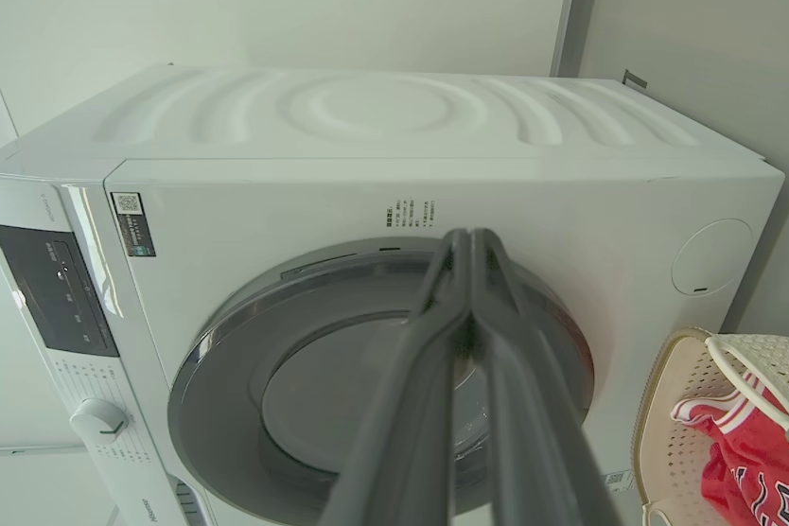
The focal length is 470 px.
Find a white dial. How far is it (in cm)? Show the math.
Pixel: (98, 420)
Endpoints: (79, 407), (116, 436)
Apparent size = sqrt((116 - 79)^2 + (436 - 407)^2) = 47 px
Actual size ≈ 5.0 cm
Distance from the camera = focal length * actual size / apparent size = 470 * 5.0 / 47 = 50.0 cm
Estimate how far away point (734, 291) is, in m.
0.529
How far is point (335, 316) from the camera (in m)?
0.456
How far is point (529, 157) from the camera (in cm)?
49.1
